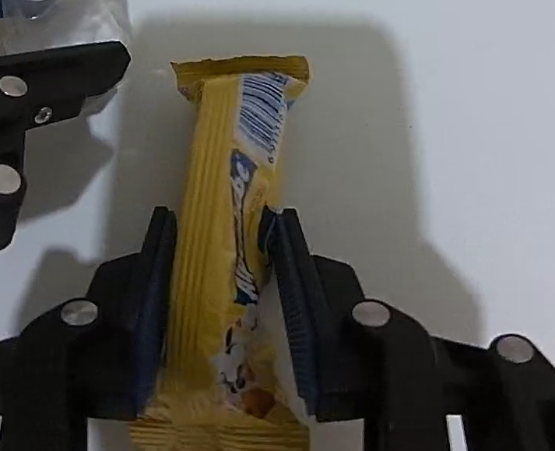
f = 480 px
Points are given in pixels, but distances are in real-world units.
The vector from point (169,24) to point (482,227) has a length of 12.3 centimeters.
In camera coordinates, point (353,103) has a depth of 14.9 centimeters.
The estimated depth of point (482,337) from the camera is 13.5 centimeters.
